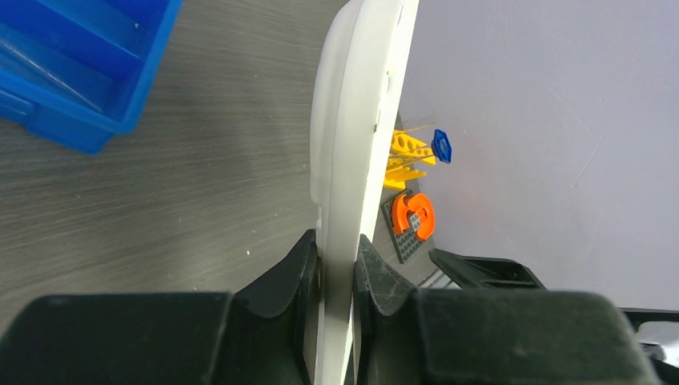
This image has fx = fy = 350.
1. Judging by depth only, is the spot at [88, 136] nearer to the viewer than the spot at [135, 225]?
yes
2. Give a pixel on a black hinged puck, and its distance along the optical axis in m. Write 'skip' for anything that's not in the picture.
skip
3. How far is the spot at [245, 23] located from the spot at [63, 107]?
0.337 metres
